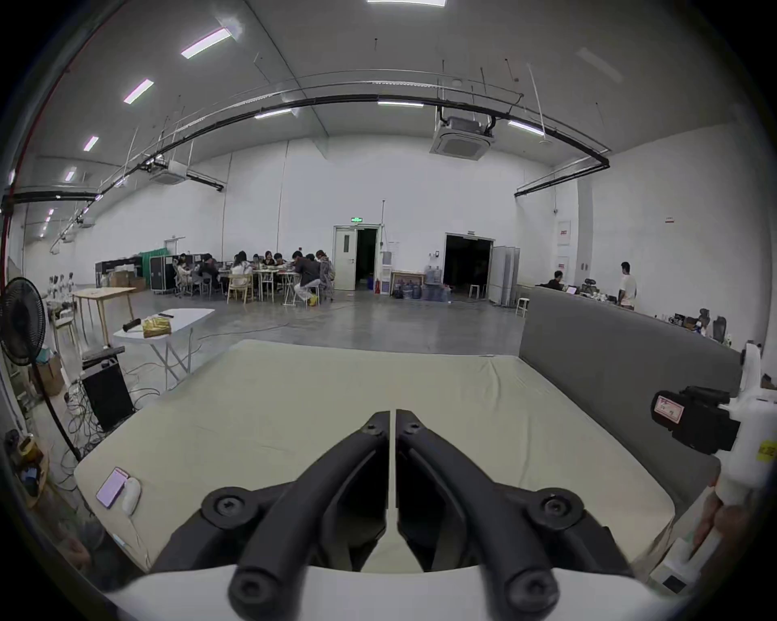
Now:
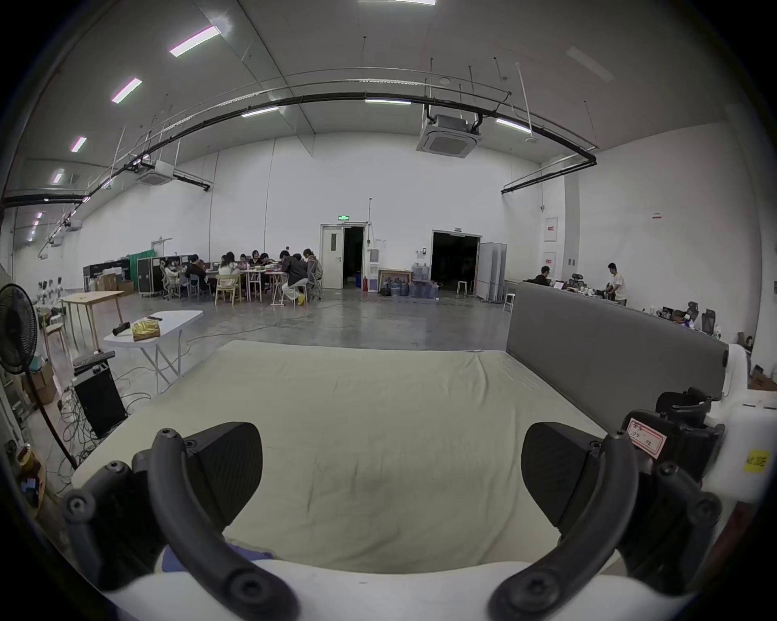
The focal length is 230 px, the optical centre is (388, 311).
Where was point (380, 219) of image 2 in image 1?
[393, 221]
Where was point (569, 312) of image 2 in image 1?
[583, 318]
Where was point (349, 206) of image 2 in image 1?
[362, 208]
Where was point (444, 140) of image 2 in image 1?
[458, 143]
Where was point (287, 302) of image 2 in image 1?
[299, 302]
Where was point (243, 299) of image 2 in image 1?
[255, 298]
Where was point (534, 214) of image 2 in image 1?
[547, 218]
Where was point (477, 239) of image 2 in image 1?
[490, 243]
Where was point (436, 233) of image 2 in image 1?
[449, 236]
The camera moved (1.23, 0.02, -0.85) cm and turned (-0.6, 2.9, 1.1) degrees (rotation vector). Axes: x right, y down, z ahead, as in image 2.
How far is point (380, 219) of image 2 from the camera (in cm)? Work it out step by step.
Match in image 1: (393, 221)
Lens distortion: small
With the camera's turn undone = (393, 221) rotated by (0.6, -2.9, -1.1) degrees = (380, 218)
Shift in y = 218 - 219 = -1 px, too small to triangulate
Estimated depth ≈ 678.2 cm
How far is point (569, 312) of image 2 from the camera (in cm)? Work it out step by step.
Match in image 1: (583, 318)
Lens distortion: too large to triangulate
Estimated depth ≈ 91.7 cm
